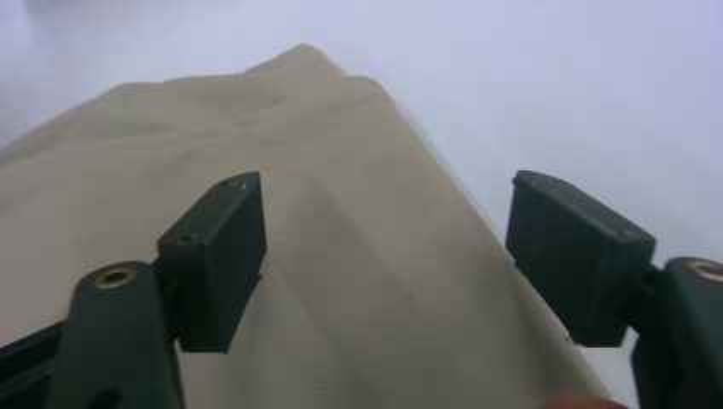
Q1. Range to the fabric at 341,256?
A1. 11.3 cm

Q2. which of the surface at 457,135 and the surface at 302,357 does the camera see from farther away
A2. the surface at 457,135

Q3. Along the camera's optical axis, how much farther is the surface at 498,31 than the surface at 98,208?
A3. 4.2 cm

